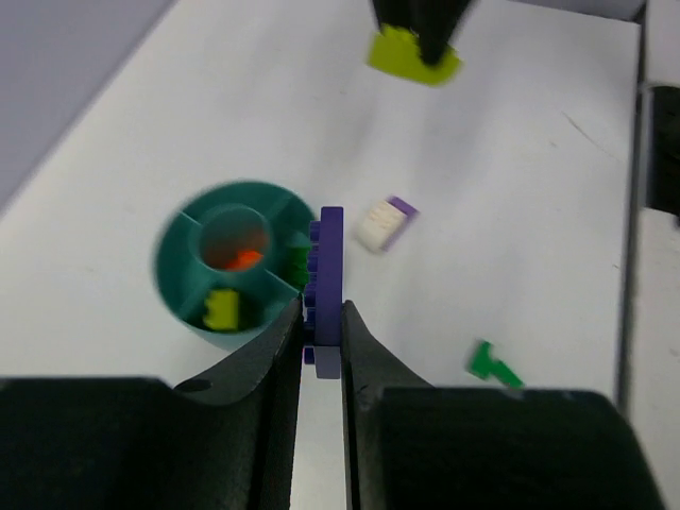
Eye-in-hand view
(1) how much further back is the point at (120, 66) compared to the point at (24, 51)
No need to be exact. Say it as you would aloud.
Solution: one hundred thirty millimetres
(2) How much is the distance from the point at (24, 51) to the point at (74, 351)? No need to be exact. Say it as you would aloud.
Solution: three hundred forty-two millimetres
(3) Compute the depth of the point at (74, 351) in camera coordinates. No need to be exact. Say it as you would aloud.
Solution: four hundred eighteen millimetres
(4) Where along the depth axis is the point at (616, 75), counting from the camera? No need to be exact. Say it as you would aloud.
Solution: five hundred sixty-five millimetres
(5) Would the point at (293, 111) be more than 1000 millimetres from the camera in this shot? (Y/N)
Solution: N
